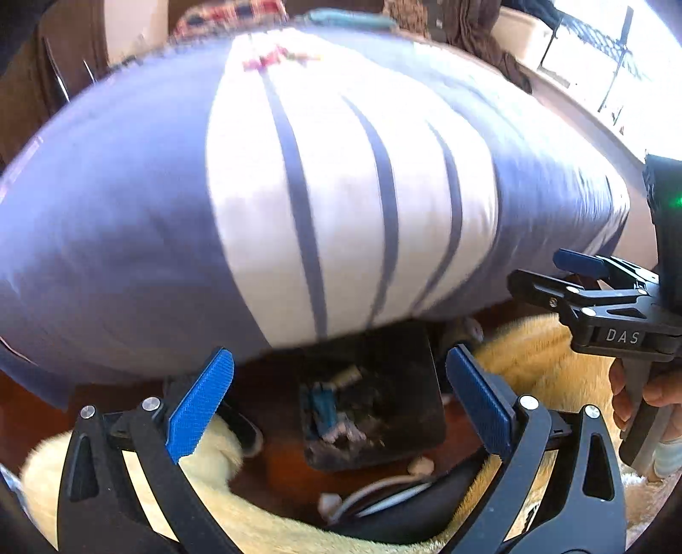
Find the distance between the spot at (296, 267) and the camera. A rough figure will do. Answer: 155 mm
Does the spot at (481, 301) lie beyond 800 mm of the camera? Answer: nope
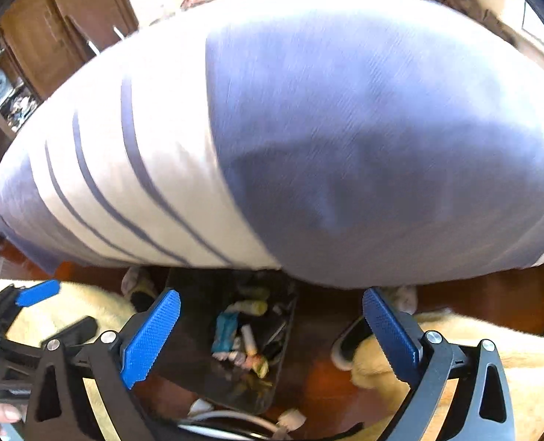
Find the distance between the spot at (109, 221) and the camera. A rough figure will do. Answer: 142 mm
Does the spot at (356, 160) lie beyond 160 mm of the camera? Answer: nope
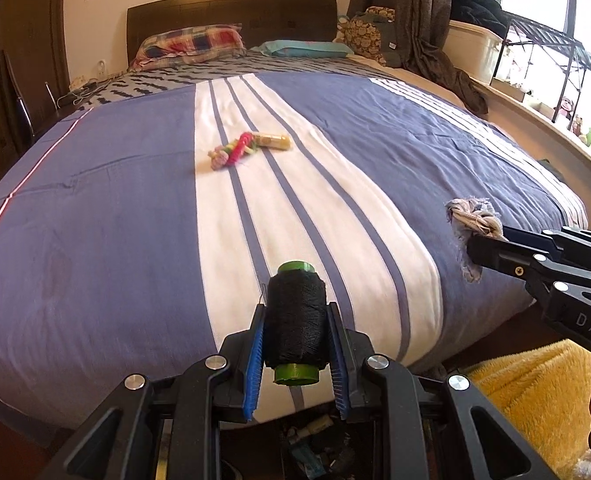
Find the distance between the spot at (242, 403) and the camera. A rough figure will do. Answer: 64 mm
Does the spot at (122, 290) lie beyond 140 mm of the camera? Answer: yep
